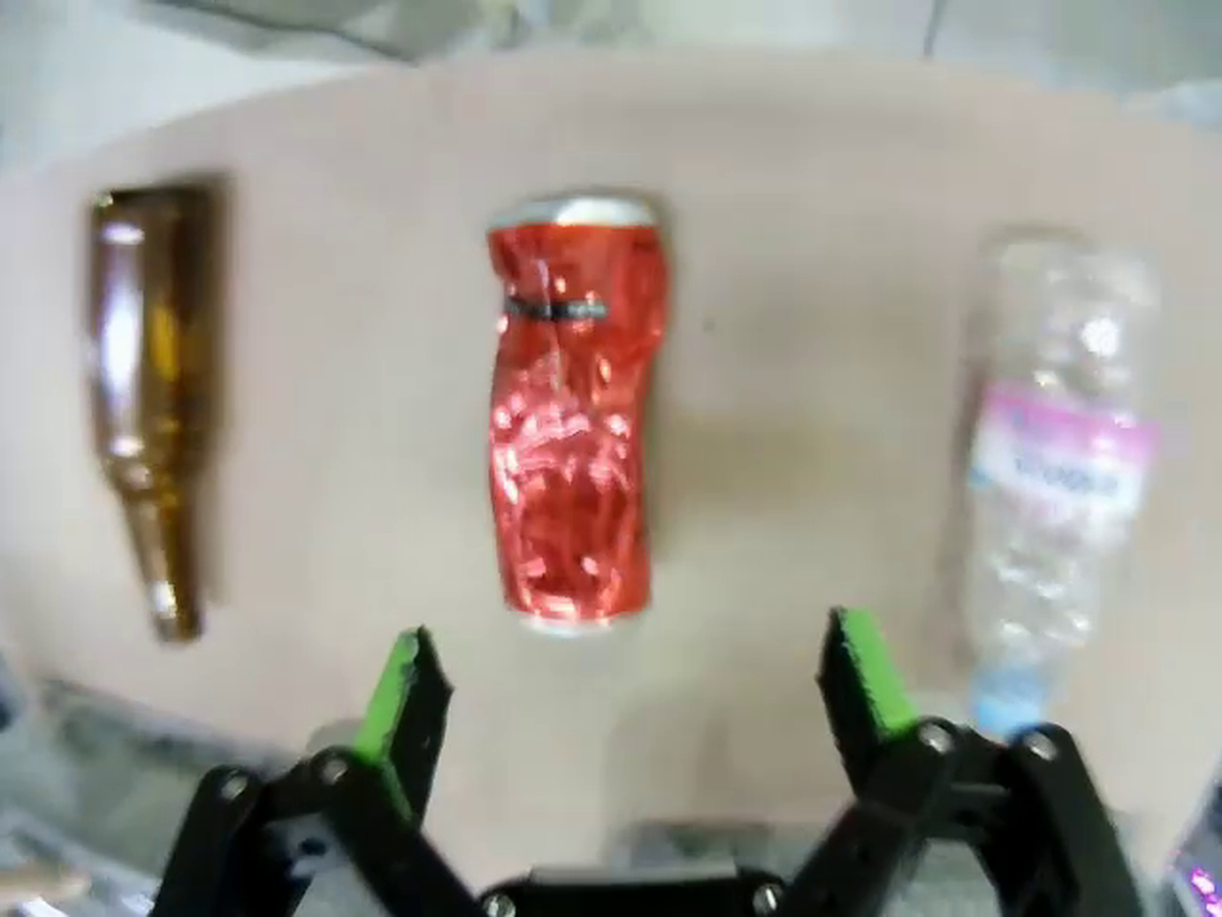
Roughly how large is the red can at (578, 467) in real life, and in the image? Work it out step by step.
True size ≈ 12.9 cm
Edges: (578, 195), (578, 629)
Size in pixels = 629 - 195 = 434 px
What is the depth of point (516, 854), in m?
0.320
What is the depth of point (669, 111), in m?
0.211
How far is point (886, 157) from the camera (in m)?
0.204
